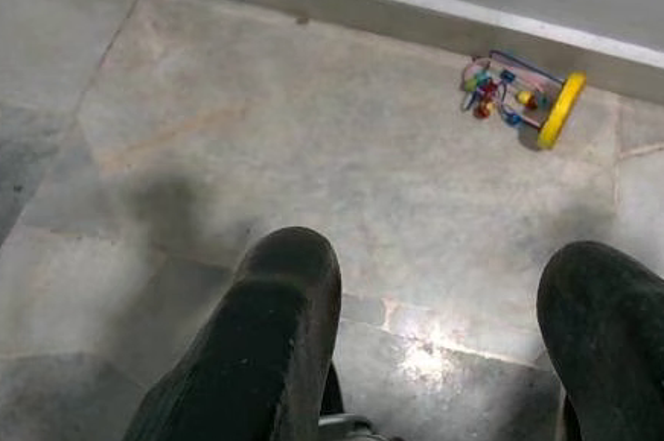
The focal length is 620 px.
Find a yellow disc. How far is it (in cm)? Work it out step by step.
Pixel: (576, 82)
Opposite edges: (541, 148), (580, 74)
Apparent size = √((580 − 541)² + (148 − 74)²) = 84 px
Actual size ≈ 8.3 cm
Depth = focal length × actual size ÷ apparent size = 620 × 8.3 ÷ 84 = 61.3 cm
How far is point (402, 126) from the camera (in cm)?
68.5
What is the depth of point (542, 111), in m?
0.679
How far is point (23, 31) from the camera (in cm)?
66.7
